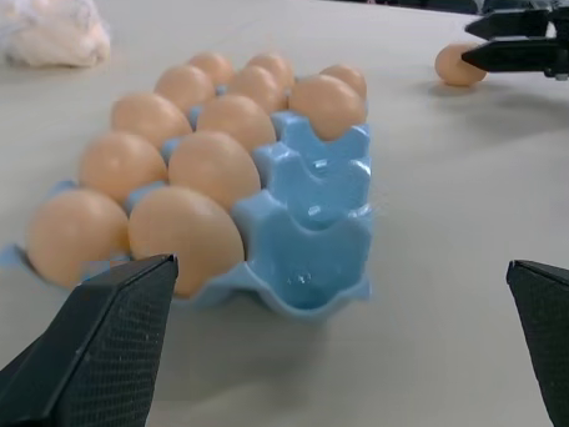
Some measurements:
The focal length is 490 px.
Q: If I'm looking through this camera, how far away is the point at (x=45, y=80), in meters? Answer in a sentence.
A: The point at (x=45, y=80) has a depth from the camera of 0.458 meters.
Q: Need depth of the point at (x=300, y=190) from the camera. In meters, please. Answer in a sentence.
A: The z-distance from the camera to the point at (x=300, y=190) is 0.236 meters.
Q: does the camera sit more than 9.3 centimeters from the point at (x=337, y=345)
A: yes
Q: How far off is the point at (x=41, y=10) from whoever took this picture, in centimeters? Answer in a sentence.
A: The camera is separated from the point at (x=41, y=10) by 45.1 centimeters.
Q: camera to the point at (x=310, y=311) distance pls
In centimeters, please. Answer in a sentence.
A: From where the picture was taken, the point at (x=310, y=311) is about 16.8 centimeters away.
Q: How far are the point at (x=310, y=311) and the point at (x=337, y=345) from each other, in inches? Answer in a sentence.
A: Going straight from the point at (x=310, y=311) to the point at (x=337, y=345) covers 1.1 inches.
